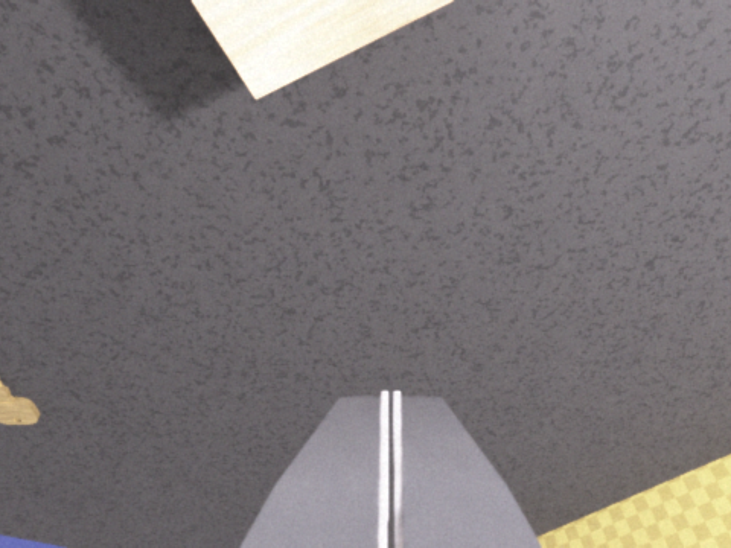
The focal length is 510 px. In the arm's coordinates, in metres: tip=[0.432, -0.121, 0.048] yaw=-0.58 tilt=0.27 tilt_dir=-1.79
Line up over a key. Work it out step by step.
Key: at (9, 404)
Spot straight below the gripper: (352, 73)
Gap right in the image ≈ -0.205 m
Gap up in the image ≈ -0.178 m
Image right, in the arm's axes = (cos(yaw), sin(yaw)) = (cos(-0.58), sin(-0.58)) = (0.836, -0.548)
Image up, in the arm's axes = (-sin(yaw), cos(yaw)) = (0.548, 0.836)
Move = gap right × image right + gap up × image up = -0.205 × (0.836, -0.548) + (-0.178) × (0.548, 0.836) = (-0.269, -0.036) m
Goal = tip + move = (0.432, -0.121) + (-0.269, -0.036) = (0.163, -0.157) m
Length of the move = √((-0.269)² + (-0.036)²) = 0.271 m
Lined up before the move (within 0.02 m)? 0.271 ≥ 0.02, so no
